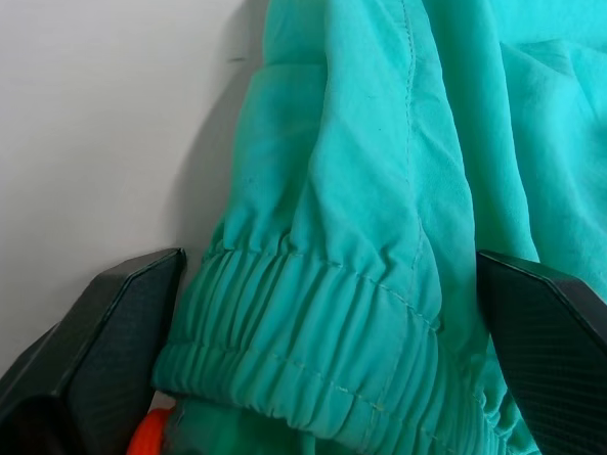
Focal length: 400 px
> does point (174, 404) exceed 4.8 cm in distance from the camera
Yes
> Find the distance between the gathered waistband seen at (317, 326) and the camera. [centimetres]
6.7
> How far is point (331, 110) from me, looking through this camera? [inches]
3.3
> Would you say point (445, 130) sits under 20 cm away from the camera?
Yes
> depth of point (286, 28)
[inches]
4.0
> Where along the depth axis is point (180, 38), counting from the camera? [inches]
4.2
